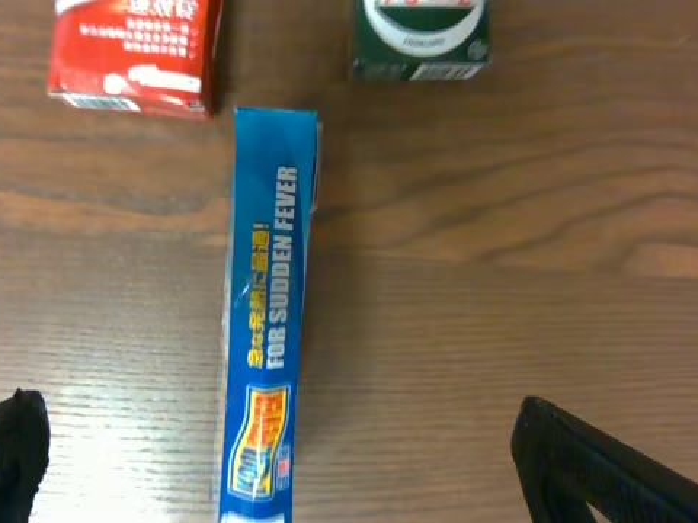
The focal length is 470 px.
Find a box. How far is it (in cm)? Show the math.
Location: (420, 37)
Edges: (355, 40), (489, 40)
Span in pixels = 489 − 355 = 134 px
Actual span ≈ 6.1 cm
Distance from the camera = focal length × actual span / span in pixels = 470 × 6.1 / 134 = 21.4 cm
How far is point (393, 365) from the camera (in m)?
0.246
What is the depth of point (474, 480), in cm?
25.0
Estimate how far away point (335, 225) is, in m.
0.242
